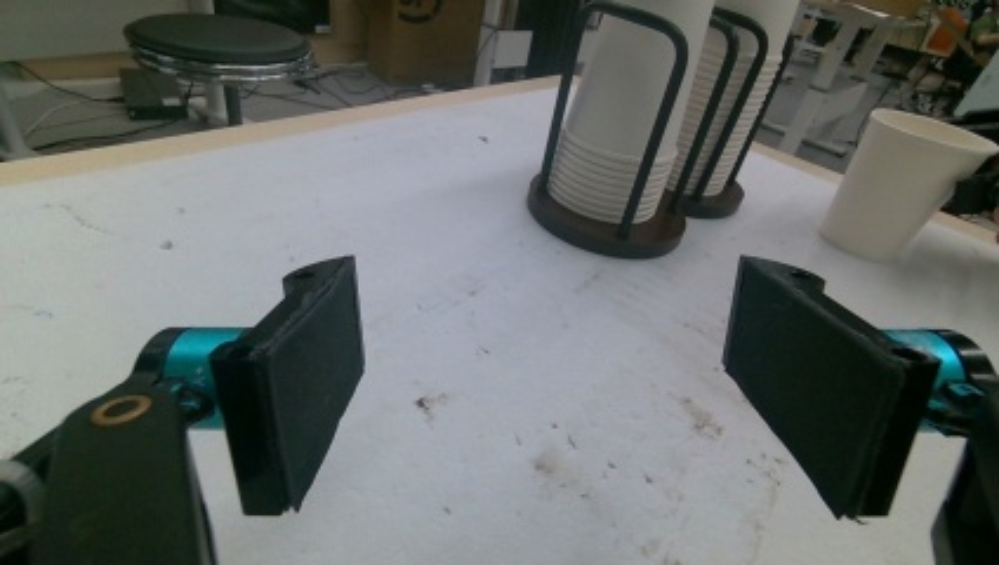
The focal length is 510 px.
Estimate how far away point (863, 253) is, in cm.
37.6
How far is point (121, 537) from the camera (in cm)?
4.4
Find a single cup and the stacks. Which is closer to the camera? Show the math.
Single cup: pixel (894, 182), depth ≈ 34.1 cm
Stacks: pixel (620, 130), depth ≈ 28.7 cm
Comparison: 28.7 < 34.1
Closer to the camera: stacks
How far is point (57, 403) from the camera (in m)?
0.168
